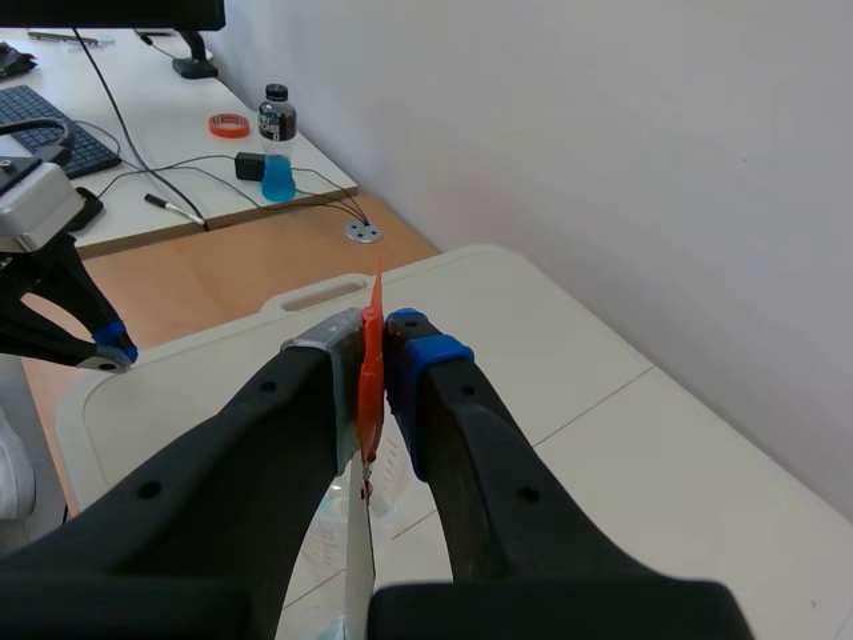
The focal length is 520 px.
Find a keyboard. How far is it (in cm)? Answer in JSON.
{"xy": [21, 103], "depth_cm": 113.3}
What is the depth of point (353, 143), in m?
1.161
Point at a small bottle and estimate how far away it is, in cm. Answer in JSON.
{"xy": [276, 114], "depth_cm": 95.0}
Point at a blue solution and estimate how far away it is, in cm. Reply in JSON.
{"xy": [276, 186], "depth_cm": 106.6}
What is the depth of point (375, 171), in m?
1.137
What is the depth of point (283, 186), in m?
1.070
